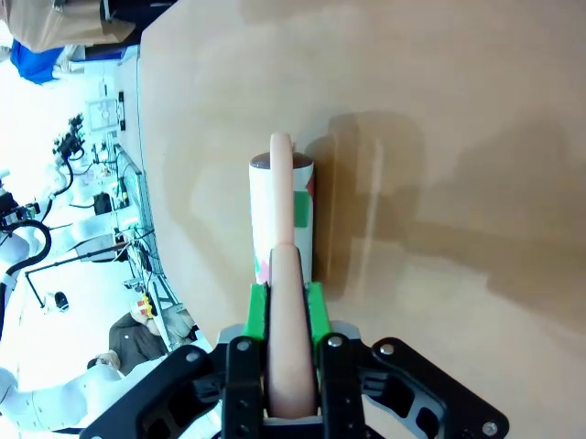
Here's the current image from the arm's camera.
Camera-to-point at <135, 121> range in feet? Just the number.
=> 5.0
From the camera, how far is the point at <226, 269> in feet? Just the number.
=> 1.4
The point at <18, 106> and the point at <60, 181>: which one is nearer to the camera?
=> point at <60, 181>
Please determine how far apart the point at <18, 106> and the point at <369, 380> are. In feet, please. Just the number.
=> 17.5
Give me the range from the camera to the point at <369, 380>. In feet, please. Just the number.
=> 0.3
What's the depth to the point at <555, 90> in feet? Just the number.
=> 0.3
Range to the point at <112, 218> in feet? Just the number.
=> 5.3
